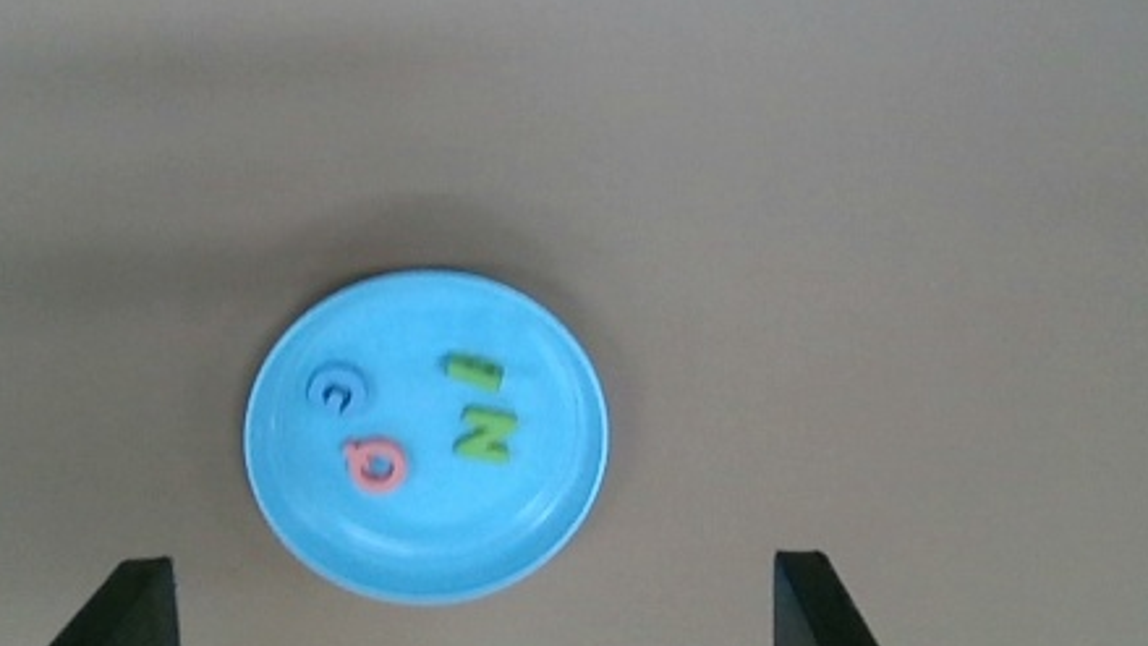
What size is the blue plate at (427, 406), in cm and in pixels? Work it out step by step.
Physical span ≈ 19.6 cm
Edges: (247, 436), (607, 436)
Span in the image = 607 - 247 = 360 px
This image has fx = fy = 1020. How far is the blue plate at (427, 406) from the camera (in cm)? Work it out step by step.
Distance from the camera = focal length * physical span / span in the image = 1020 * 19.6 / 360 = 55.5 cm
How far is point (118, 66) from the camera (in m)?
0.515
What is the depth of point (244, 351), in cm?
55.7
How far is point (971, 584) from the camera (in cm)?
63.3
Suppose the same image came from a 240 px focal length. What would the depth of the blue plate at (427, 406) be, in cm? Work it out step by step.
Distance from the camera = focal length * physical span / span in the image = 240 * 19.6 / 360 = 13.1 cm
